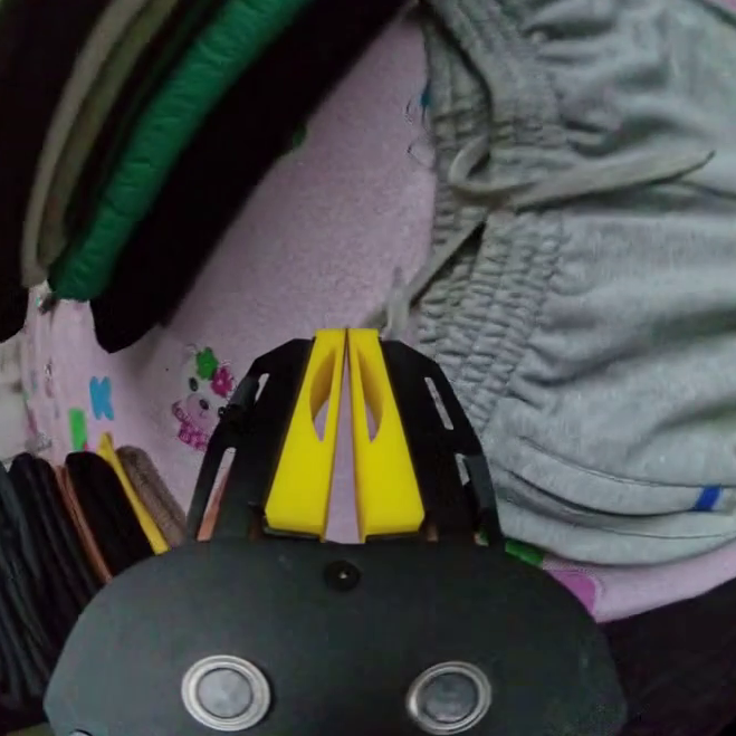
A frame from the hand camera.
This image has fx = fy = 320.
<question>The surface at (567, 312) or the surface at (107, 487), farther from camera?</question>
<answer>surface at (107, 487)</answer>
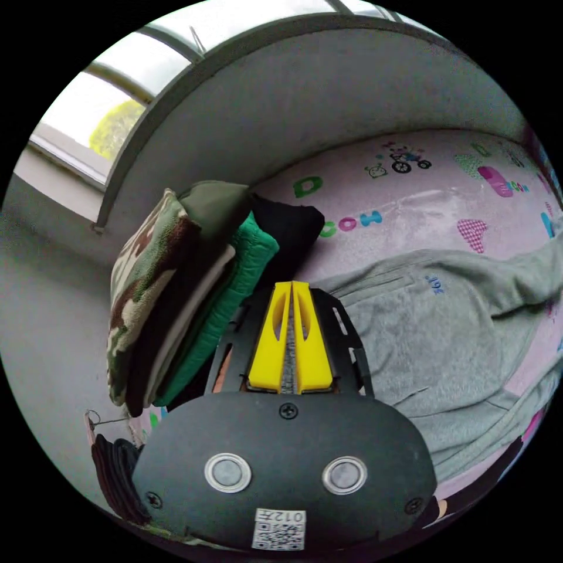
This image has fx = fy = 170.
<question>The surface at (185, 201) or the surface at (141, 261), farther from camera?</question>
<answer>surface at (185, 201)</answer>
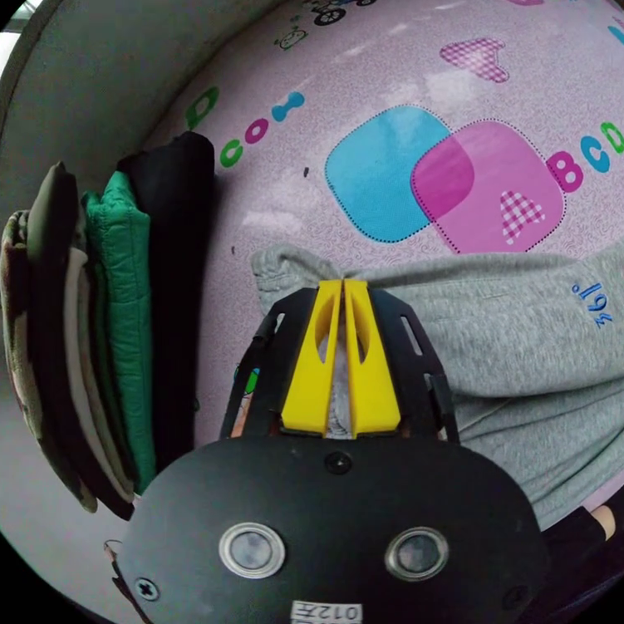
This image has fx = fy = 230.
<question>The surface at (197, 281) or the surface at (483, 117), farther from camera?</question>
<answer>surface at (197, 281)</answer>
